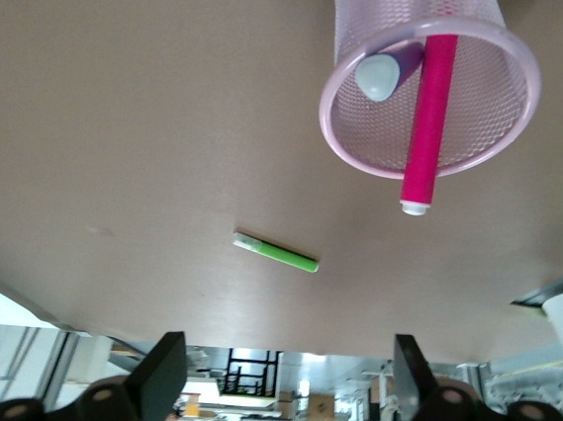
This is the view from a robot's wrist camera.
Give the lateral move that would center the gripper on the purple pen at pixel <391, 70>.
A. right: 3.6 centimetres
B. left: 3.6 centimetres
A. right: 3.6 centimetres
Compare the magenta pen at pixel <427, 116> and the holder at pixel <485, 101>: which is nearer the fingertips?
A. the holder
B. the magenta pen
B. the magenta pen
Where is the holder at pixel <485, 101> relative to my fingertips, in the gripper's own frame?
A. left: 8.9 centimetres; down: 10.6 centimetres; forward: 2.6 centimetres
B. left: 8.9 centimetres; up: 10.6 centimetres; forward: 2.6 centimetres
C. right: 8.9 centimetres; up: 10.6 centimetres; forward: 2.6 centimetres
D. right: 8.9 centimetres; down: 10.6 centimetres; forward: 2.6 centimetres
C. right: 8.9 centimetres; up: 10.6 centimetres; forward: 2.6 centimetres
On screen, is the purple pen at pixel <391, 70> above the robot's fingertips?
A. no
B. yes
B. yes
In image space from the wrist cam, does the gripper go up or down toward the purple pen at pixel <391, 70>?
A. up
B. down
A. up
